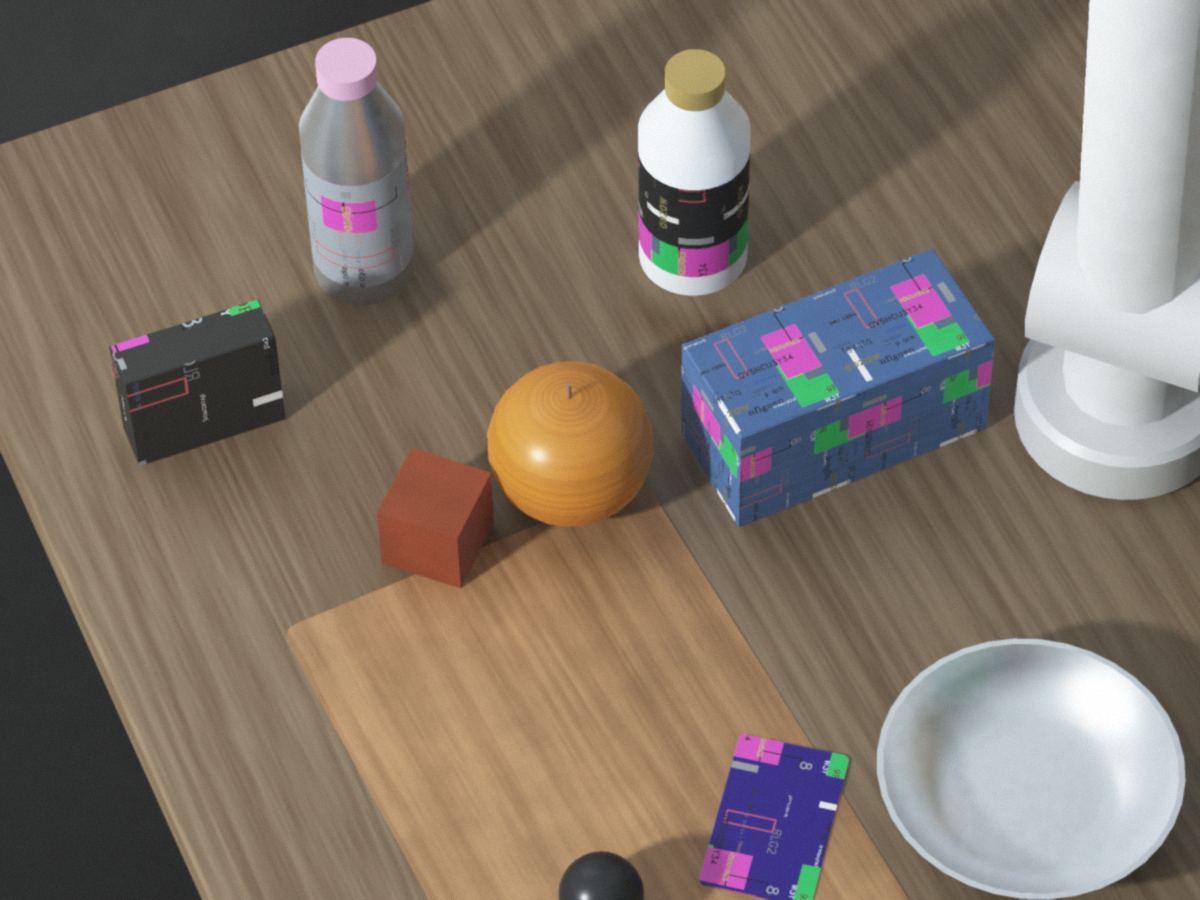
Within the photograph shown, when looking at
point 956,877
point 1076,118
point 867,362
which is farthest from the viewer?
point 1076,118

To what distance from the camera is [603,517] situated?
2.033m

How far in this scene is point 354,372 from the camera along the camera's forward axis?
2.121 meters

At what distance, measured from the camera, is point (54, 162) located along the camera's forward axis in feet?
7.246

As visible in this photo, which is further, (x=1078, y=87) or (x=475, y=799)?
(x=1078, y=87)

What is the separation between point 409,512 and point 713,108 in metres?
0.254

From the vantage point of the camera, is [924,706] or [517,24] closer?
[924,706]

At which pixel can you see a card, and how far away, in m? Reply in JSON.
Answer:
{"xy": [774, 820], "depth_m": 1.955}

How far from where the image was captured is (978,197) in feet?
7.173

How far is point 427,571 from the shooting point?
6.687 feet

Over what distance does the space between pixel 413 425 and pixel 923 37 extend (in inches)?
14.89

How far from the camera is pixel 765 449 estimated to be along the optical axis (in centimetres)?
201.6

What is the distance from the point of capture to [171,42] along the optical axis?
310.2 cm

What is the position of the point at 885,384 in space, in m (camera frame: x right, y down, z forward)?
(0.140, -0.032, 2.021)

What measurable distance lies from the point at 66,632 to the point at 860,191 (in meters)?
0.817

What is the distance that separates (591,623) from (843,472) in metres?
0.151

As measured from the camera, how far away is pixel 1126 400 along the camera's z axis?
203.4 cm

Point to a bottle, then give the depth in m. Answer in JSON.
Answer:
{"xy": [356, 179], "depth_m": 2.067}

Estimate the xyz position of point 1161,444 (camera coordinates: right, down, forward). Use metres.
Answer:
(0.278, -0.003, 2.044)
